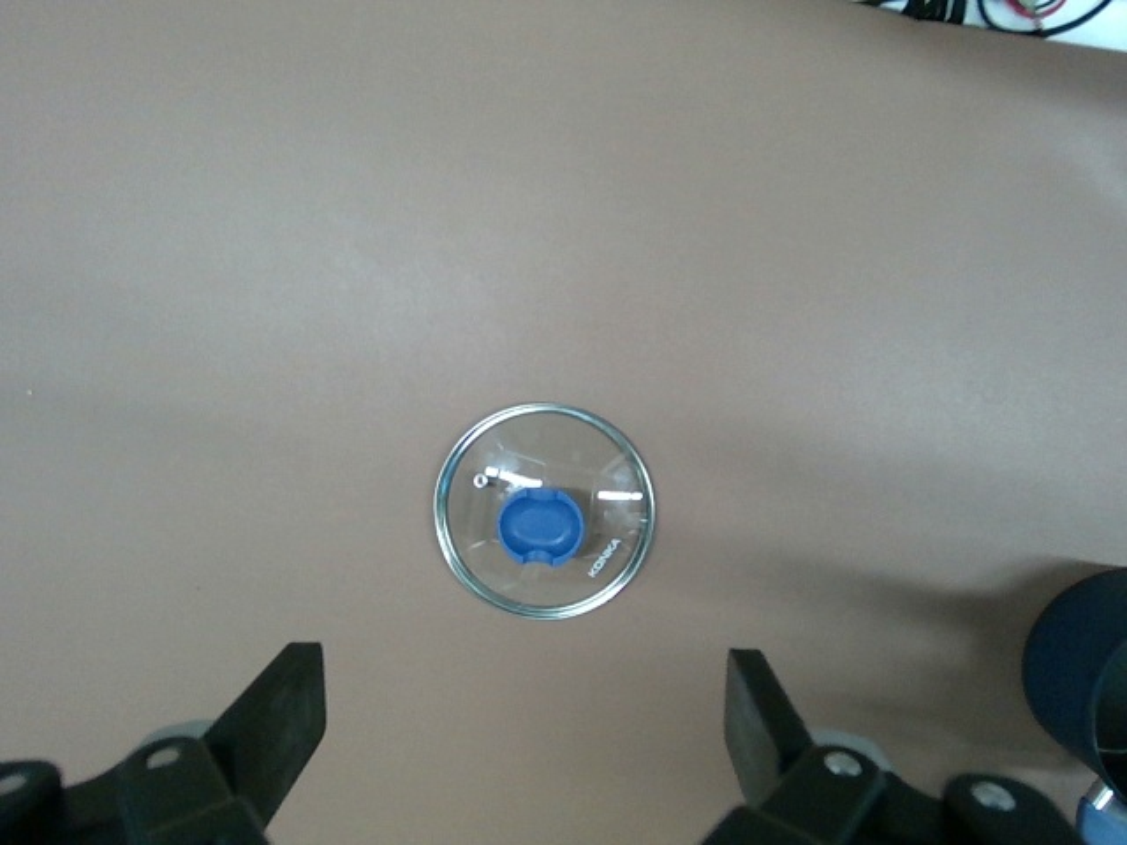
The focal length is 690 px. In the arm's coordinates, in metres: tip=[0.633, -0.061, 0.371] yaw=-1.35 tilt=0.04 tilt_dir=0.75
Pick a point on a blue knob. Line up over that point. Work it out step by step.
Blue knob: pixel (541, 518)
Spot straight below the gripper: (565, 492)
Offset right in the image ≈ -0.018 m
Offset up in the image ≈ -0.018 m
Image right, in the arm's axes = (cos(yaw), sin(yaw)) = (cos(-1.35), sin(-1.35)) = (0.219, -0.976)
Image up, in the arm's axes = (-sin(yaw), cos(yaw)) = (0.976, 0.219)
Move = offset right · image right + offset up · image up = -0.018 · (0.219, -0.976) + (-0.018) · (0.976, 0.219) = (-0.022, 0.014) m
Target = tip + move = (0.633, -0.061) + (-0.022, 0.014) = (0.611, -0.047) m
Distance to move = √((-0.022)² + 0.014²) = 0.026 m
Lined up before the move (within 0.02 m)? 0.026 ≥ 0.02, so no
